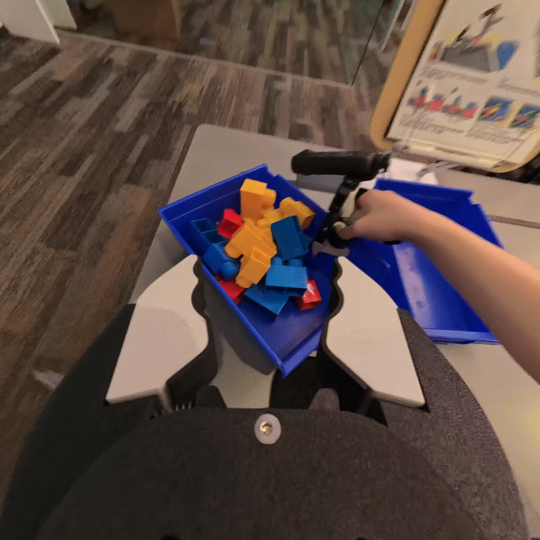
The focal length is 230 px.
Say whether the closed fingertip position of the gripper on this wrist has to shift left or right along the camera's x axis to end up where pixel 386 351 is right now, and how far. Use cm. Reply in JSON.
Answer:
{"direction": "right", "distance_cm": 3.8}

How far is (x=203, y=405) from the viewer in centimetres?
5.6

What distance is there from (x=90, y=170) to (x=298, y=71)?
7.421ft

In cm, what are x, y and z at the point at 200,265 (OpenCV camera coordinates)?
(-3.6, -0.2, 11.5)

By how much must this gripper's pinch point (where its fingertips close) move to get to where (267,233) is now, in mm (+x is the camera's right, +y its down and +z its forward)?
(-4, -53, 234)

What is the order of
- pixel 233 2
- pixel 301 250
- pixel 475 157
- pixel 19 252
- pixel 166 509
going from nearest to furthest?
1. pixel 166 509
2. pixel 301 250
3. pixel 475 157
4. pixel 19 252
5. pixel 233 2

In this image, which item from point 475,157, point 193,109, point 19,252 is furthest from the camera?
point 193,109

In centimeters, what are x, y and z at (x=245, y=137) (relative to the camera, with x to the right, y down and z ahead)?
(-6.6, -35.5, 60.4)

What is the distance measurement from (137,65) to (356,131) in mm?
2045

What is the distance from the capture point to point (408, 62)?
1.219 feet

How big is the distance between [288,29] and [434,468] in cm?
424.0

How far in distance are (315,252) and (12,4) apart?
11.124 feet

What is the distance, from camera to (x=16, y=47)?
1.944 m

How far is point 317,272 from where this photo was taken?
0.436m

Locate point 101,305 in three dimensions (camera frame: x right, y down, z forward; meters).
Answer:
(-0.775, 0.161, 1.043)

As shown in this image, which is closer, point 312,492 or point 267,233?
point 312,492

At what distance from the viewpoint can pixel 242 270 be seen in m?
0.343

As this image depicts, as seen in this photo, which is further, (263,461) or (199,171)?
(199,171)

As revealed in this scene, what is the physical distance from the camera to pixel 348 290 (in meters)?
0.098

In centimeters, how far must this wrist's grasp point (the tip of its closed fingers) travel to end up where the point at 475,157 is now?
55.3

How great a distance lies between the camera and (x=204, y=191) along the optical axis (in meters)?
0.360

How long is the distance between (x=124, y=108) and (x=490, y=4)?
2.179 metres

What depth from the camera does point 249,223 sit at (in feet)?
1.165

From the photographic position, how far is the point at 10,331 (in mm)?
950

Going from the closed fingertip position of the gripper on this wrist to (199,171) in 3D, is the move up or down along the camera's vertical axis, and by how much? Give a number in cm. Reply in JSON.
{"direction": "up", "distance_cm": 21.8}

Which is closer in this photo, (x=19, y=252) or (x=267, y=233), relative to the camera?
(x=267, y=233)

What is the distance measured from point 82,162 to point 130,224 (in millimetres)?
606
